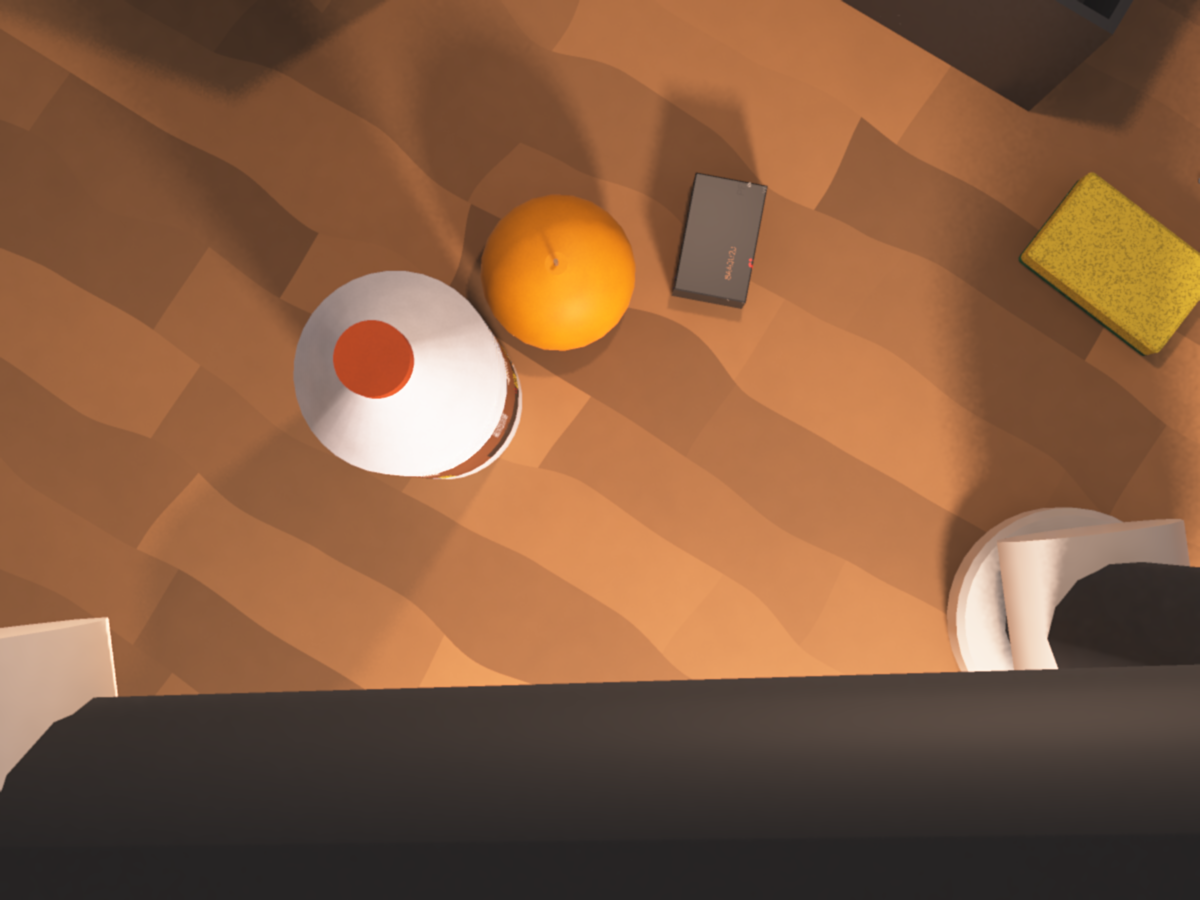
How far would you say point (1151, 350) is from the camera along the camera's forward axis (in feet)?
3.250

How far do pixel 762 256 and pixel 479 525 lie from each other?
219mm

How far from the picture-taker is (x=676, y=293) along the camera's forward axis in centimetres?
100.1

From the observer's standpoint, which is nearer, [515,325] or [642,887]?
[642,887]

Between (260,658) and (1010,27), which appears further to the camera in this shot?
(260,658)

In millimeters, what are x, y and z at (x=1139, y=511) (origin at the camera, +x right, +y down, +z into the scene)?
(301, 34, 1013)

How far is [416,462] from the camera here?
30.54 inches

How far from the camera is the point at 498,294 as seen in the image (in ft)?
3.133

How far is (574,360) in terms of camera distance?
1.016m

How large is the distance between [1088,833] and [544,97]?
730 mm

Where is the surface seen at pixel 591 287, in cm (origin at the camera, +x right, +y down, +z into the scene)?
(-0.4, -8.5, 94.5)

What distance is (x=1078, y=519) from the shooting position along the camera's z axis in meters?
0.978

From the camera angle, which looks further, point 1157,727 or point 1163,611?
point 1163,611

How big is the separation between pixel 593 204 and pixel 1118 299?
0.291 meters

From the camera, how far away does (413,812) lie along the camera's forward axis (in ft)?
1.268

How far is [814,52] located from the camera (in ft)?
3.348

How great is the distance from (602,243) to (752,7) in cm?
18.0
